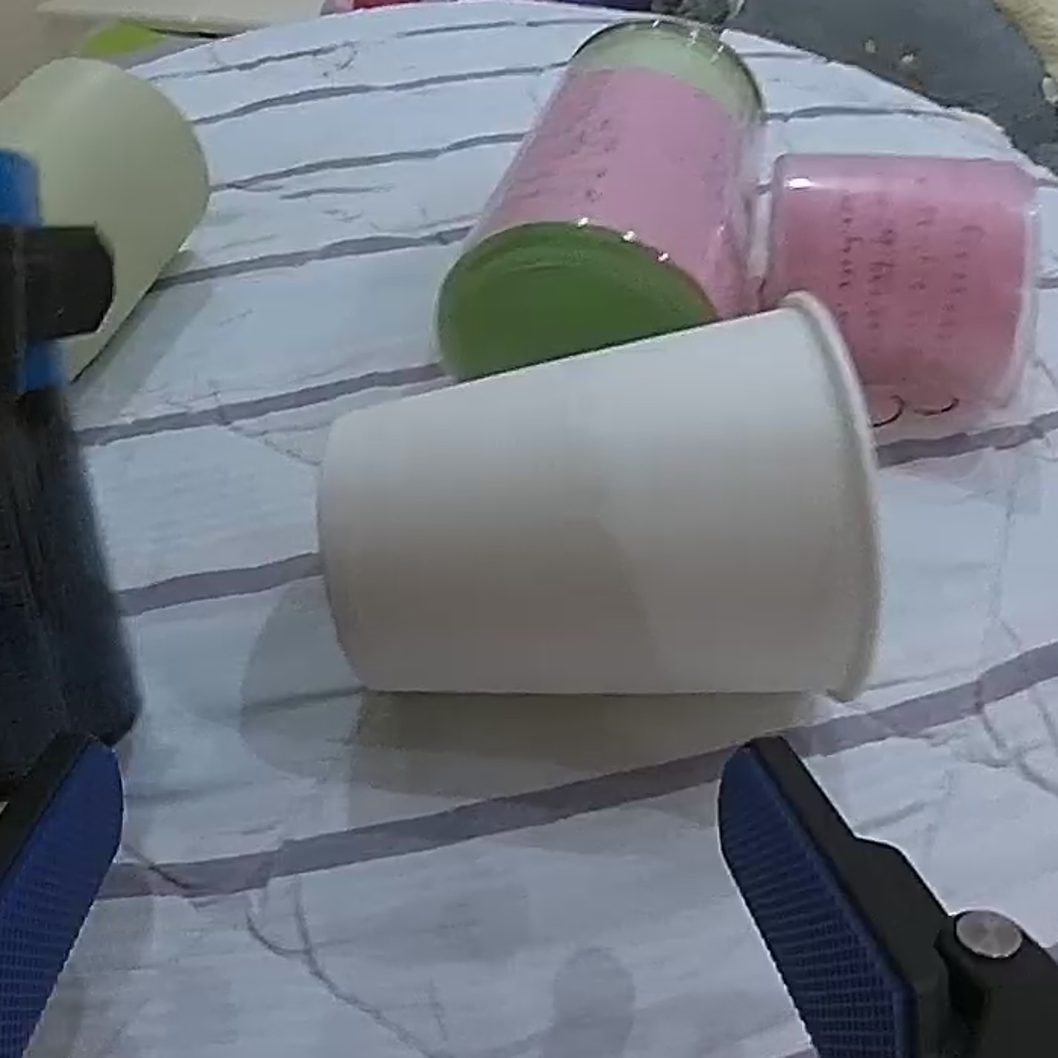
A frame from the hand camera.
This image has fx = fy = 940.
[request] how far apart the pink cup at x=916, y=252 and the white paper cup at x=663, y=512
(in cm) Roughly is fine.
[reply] 12
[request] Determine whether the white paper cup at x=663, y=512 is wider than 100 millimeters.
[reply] No
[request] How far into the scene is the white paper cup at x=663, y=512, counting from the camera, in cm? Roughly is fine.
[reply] 13
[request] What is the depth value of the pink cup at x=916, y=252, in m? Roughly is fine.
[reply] 0.19
